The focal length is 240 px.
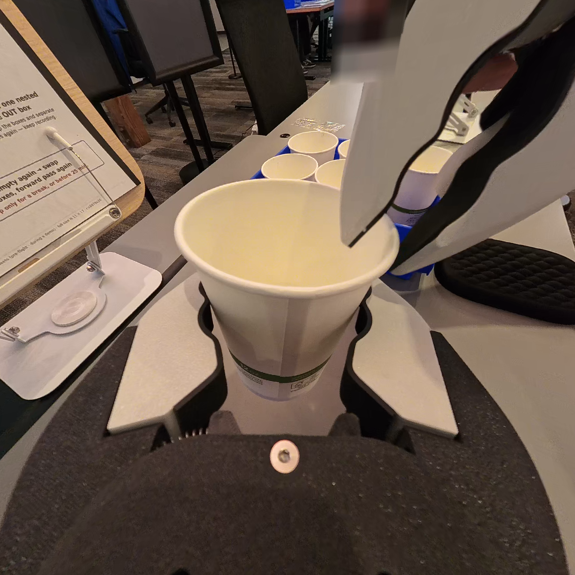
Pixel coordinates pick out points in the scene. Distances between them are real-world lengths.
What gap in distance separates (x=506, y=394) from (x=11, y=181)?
1.806ft

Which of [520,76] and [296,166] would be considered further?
[296,166]

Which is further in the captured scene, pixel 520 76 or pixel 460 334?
pixel 460 334

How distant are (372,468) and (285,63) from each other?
149.6 cm

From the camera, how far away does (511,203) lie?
74mm

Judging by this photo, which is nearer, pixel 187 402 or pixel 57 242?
pixel 187 402

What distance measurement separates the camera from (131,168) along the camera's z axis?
1.030ft

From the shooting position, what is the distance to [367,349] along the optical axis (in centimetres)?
8.0

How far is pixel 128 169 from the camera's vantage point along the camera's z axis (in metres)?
0.307

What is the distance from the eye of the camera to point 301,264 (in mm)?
149

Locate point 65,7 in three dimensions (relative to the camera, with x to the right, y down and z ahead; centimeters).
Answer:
(-58.0, -73.4, 63.1)

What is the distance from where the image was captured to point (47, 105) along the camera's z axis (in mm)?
248

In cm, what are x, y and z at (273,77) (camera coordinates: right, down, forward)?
(-6.1, -91.2, 104.8)

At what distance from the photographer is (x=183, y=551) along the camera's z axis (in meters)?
0.038

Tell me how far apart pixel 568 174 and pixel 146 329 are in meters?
0.139

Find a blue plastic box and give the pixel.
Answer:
[425,271]

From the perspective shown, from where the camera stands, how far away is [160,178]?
82.87 inches

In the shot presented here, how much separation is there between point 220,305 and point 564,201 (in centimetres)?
221.8
